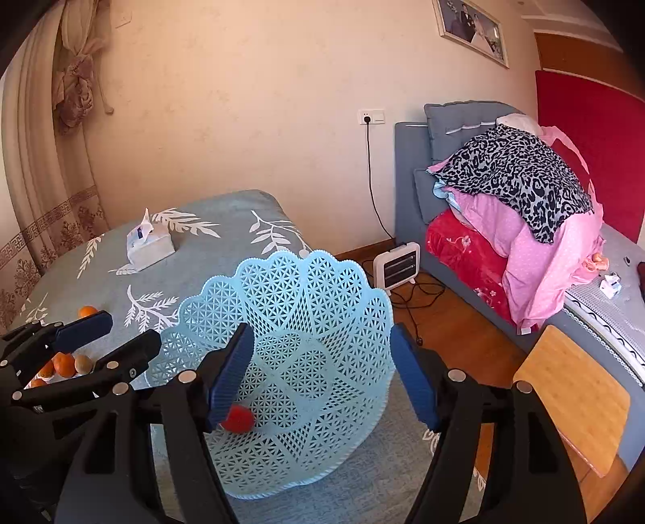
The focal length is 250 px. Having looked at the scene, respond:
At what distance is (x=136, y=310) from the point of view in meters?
0.295

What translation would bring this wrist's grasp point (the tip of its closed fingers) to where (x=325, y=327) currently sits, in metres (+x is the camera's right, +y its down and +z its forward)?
(0.005, 0.022, 0.099)

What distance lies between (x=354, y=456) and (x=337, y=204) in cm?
139.0

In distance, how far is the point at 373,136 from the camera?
129.9 cm

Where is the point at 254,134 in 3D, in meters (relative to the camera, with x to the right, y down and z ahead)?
(-0.318, -0.642, 1.075)

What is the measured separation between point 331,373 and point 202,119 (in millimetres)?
1219

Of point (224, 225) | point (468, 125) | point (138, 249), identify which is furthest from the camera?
point (468, 125)

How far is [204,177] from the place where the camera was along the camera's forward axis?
1.081m

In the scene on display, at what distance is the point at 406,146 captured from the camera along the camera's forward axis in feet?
4.299

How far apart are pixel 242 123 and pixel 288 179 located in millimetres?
391

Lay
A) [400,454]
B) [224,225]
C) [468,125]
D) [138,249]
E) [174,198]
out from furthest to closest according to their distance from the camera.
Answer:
[468,125]
[174,198]
[224,225]
[138,249]
[400,454]

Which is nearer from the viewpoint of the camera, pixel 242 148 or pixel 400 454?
pixel 400 454

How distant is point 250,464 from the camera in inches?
5.05

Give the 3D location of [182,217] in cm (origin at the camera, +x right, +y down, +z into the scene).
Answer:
(-34.2, -11.8, 54.3)

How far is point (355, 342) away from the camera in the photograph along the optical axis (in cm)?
20.1

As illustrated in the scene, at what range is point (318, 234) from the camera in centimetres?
148.7

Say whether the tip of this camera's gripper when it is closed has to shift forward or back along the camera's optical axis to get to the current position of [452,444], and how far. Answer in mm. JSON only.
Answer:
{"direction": "back", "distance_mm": 86}

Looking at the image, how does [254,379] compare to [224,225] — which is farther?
[224,225]

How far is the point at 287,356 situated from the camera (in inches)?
8.65

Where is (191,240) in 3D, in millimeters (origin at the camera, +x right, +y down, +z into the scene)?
(-261, -50, 456)

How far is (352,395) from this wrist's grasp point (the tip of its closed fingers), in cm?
8.2

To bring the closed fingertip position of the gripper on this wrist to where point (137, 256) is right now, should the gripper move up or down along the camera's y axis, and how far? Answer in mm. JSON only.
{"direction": "up", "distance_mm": 51}

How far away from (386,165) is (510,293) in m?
1.030

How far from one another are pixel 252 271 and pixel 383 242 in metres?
1.538

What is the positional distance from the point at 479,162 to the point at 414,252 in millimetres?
653

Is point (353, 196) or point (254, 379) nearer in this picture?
point (254, 379)

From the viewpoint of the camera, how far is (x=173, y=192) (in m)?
1.047
